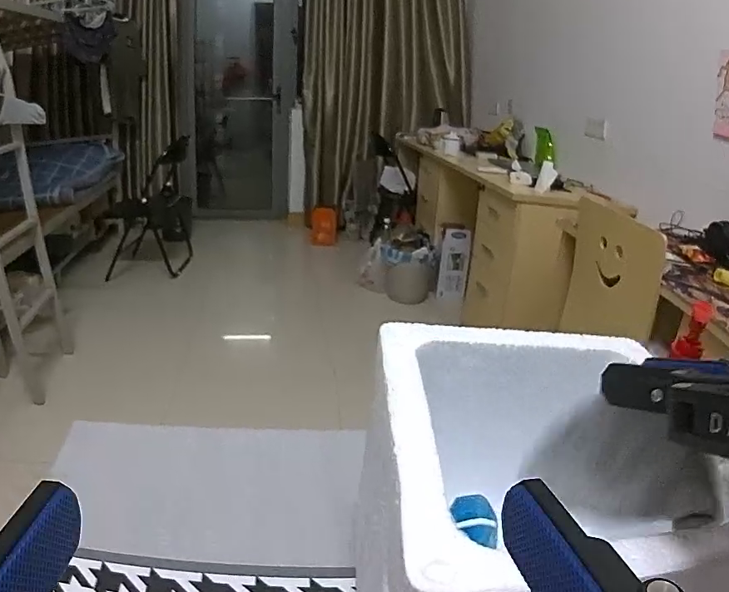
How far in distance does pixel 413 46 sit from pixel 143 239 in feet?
7.599

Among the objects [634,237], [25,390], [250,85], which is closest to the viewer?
[634,237]

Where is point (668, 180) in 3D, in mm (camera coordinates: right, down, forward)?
(1134, -439, 1621)

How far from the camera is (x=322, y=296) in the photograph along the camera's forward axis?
2.607 m

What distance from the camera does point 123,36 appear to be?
2.712 meters

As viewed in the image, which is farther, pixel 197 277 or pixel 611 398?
pixel 197 277

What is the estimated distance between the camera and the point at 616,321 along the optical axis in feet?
3.719

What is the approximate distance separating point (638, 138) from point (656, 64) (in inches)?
12.48

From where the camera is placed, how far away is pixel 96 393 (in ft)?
5.387

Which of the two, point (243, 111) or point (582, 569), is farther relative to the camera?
point (243, 111)

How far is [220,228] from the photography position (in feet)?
11.764

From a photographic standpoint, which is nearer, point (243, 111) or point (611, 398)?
point (611, 398)

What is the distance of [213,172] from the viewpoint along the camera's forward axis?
367.6 centimetres

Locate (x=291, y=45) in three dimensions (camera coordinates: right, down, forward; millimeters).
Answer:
(-472, -1835, 3393)

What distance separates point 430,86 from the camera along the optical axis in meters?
3.496

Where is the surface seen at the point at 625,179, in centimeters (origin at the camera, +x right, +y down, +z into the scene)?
(108.7, -49.0, 188.8)

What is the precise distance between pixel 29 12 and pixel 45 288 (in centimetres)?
126.9

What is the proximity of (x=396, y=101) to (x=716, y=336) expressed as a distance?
3.083 m

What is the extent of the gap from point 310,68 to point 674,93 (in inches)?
98.15

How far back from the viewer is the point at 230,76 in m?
3.424

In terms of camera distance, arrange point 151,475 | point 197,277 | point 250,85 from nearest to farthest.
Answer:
point 151,475 → point 197,277 → point 250,85

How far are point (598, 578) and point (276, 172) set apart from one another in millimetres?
3868

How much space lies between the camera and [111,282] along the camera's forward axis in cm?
255.2
